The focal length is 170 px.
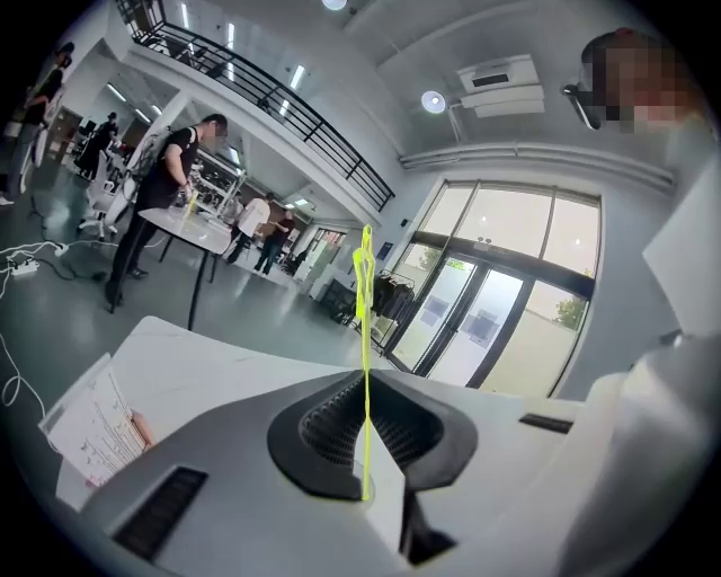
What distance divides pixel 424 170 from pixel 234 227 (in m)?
4.760

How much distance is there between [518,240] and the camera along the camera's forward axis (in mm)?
2266

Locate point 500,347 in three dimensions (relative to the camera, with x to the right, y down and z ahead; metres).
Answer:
(1.966, 0.874, 1.959)

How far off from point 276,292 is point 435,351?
10.173 ft

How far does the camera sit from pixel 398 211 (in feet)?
13.362

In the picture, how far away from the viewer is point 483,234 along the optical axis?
9.022 feet

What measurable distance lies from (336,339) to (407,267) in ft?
6.974

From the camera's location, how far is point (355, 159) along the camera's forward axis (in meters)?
3.576

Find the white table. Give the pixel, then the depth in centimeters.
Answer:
[214,362], 28.0 centimeters

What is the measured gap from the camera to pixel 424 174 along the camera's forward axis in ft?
13.081

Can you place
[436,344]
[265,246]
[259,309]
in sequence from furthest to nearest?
[265,246] > [436,344] > [259,309]

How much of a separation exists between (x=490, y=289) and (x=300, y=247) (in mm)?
5697

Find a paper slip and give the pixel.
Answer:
(96, 419)

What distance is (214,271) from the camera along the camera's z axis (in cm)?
174.8

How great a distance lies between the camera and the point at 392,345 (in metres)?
3.086

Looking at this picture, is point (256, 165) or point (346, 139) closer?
point (346, 139)

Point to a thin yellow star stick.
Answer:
(364, 302)

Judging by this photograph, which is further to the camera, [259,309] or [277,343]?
[259,309]

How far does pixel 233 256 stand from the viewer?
266.8cm

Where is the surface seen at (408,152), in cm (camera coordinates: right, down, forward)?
(133.7, -389.2, 412.8)
